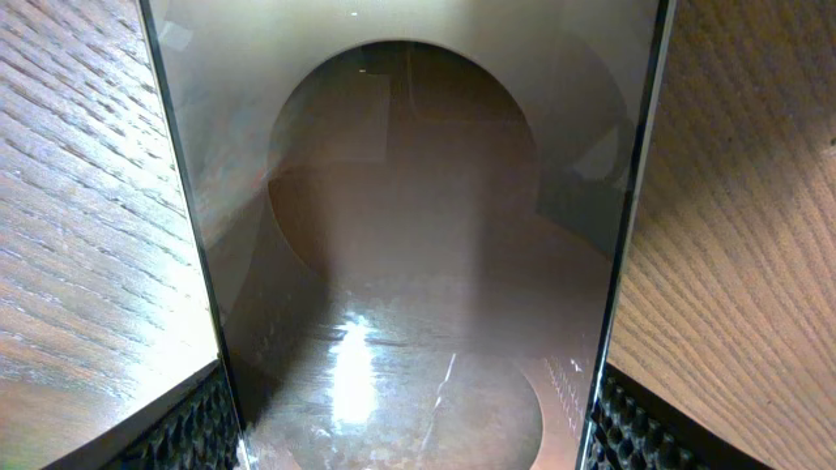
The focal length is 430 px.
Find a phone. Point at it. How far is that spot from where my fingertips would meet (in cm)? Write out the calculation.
Where the fingertips would meet: pixel (416, 385), depth ~ 9.5 cm
Phone: pixel (410, 135), depth ~ 6.5 cm
Forward = object depth - fingertip depth = 6.5 - 9.5 = -3.0 cm
Right of the fingertips ~ -0.1 cm
Down from the fingertips ~ -4.9 cm
Total distance = sqrt(forward**2 + right**2 + down**2) = sqrt((-3.0)**2 + (-0.1)**2 + (-4.9)**2) = 5.7 cm
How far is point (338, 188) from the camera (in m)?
0.069
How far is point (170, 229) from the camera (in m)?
0.095
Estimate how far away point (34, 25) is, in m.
0.072
